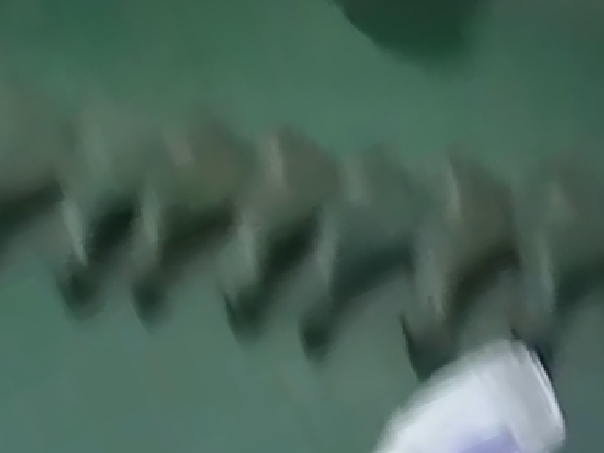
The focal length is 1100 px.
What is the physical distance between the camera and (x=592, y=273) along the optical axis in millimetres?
947

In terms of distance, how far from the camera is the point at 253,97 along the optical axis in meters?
1.08

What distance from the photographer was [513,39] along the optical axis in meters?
1.16

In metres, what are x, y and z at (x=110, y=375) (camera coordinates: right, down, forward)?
(-0.155, 0.121, 0.889)

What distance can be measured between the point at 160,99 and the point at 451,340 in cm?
36.5

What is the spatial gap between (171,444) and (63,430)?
8.8 cm

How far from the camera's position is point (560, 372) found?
0.88 meters

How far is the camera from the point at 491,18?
1.15 metres

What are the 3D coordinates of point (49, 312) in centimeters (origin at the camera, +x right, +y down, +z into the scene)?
(-21.2, 7.3, 92.9)

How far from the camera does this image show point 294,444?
2.795 ft

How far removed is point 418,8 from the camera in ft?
3.72

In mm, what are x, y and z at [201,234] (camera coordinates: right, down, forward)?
(-84, 7, 928)

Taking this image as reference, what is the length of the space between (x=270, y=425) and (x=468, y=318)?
0.622 feet

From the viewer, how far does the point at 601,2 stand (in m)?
1.14

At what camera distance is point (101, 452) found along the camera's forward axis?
86.1 cm

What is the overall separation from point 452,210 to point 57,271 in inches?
13.44

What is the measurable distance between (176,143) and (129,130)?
0.149 ft
